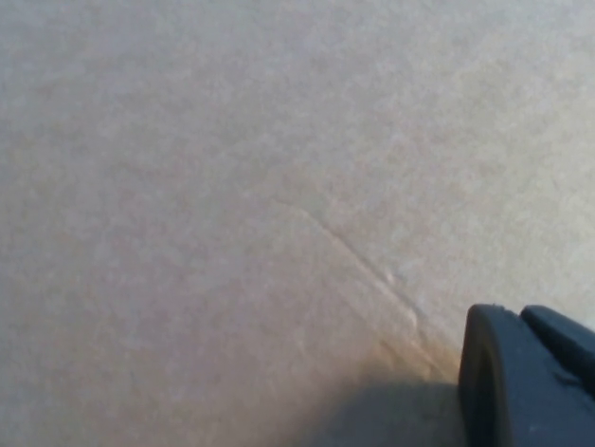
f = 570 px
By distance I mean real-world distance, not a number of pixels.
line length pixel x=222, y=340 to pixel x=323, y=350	0.9 inches
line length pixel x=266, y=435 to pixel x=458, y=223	2.7 inches
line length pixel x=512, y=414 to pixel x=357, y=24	5.4 inches
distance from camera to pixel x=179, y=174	5.7 inches
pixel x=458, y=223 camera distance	5.7 inches
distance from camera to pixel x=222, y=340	4.8 inches
